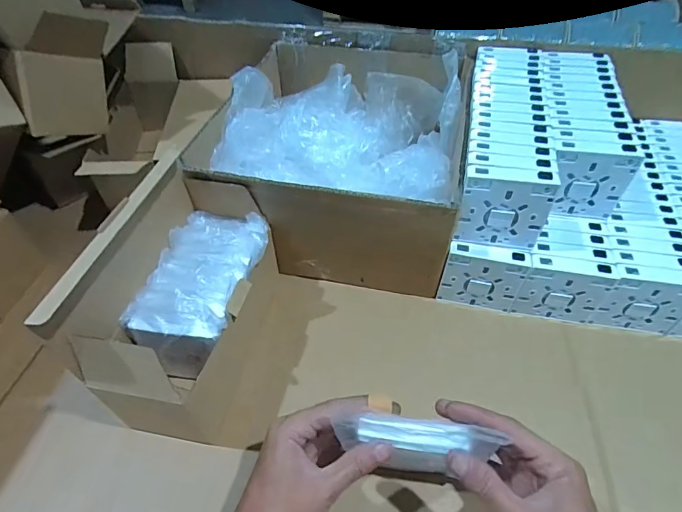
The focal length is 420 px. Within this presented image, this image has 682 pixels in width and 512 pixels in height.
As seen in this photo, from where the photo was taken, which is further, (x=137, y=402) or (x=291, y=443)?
(x=137, y=402)

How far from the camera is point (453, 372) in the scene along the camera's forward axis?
0.441m

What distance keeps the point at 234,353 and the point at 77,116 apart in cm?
37.9

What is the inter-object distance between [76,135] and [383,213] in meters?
0.426

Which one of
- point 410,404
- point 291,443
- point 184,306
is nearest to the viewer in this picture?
point 291,443

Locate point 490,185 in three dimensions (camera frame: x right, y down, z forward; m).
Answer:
(0.145, -0.069, 0.406)

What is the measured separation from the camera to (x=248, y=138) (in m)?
0.497

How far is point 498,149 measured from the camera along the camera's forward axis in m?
0.428

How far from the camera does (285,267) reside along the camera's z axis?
0.525m

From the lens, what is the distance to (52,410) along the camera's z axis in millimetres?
426

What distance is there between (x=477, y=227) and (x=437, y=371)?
15.9 centimetres

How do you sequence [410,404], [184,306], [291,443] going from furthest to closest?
[410,404] → [184,306] → [291,443]

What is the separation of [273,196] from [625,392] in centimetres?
43.7

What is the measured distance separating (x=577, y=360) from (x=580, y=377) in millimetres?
19

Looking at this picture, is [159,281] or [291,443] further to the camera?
[159,281]

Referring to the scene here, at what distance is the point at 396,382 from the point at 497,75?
1.302 feet

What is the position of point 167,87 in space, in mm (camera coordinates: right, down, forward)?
(-292, -284, 701)

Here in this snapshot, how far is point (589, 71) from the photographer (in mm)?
534

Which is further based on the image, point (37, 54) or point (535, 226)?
point (37, 54)

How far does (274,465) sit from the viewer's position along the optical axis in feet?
0.988

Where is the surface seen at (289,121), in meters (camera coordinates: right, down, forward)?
(-0.064, -0.166, 0.516)

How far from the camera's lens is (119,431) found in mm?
415

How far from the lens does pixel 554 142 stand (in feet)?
1.430
